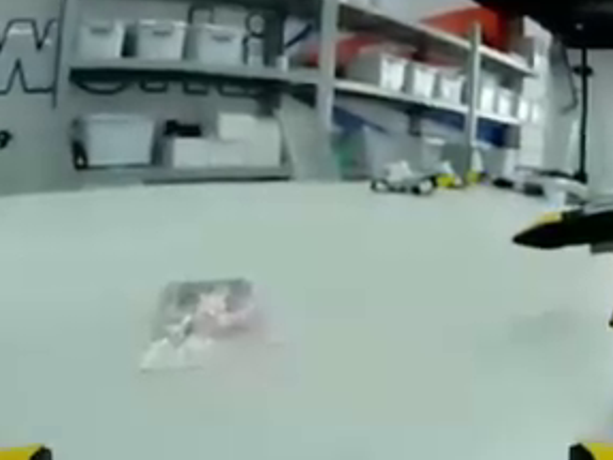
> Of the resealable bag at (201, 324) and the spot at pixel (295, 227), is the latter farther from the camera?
Yes
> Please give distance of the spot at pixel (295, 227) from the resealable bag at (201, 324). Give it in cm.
40.0 cm
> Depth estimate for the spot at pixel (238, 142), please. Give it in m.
2.577 m
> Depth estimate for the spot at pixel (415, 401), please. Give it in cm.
24.3 cm
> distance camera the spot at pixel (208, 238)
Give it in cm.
60.7 cm
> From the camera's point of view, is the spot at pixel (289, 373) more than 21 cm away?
Yes
